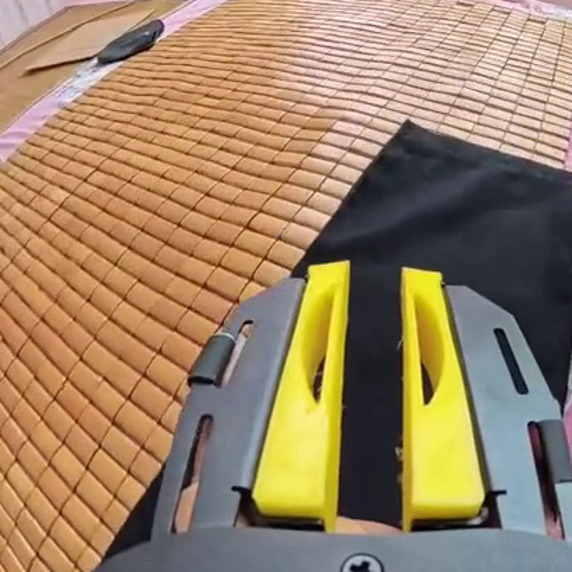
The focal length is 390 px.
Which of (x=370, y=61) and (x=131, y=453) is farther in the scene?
(x=370, y=61)

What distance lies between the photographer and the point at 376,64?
1.994 ft

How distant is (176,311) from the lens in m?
0.414

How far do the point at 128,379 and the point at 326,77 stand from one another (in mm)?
546

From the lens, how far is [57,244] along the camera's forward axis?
51.5 centimetres

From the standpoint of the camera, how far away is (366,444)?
287 mm

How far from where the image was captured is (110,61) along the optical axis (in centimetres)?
84.8

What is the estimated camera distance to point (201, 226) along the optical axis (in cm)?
47.1

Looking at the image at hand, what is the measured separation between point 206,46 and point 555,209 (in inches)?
30.64

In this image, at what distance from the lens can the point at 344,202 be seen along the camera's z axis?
0.441 m

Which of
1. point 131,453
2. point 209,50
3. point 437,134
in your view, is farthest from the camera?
point 209,50

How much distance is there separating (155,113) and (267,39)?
29.9 centimetres

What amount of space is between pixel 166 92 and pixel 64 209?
0.975ft

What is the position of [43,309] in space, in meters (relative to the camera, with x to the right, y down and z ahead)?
(-0.311, 0.032, 0.459)

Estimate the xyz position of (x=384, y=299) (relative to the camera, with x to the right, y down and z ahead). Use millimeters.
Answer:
(91, 13, 356)

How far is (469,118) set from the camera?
0.487 metres

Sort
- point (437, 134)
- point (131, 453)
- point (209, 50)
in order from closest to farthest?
1. point (131, 453)
2. point (437, 134)
3. point (209, 50)

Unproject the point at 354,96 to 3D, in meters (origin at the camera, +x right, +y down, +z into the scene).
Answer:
(0.097, -0.296, 0.561)

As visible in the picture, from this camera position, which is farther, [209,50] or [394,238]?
[209,50]

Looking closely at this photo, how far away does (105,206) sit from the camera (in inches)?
21.00

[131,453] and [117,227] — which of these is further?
[117,227]

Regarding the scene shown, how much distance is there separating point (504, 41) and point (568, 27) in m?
0.237

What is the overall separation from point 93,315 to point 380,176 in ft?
1.239
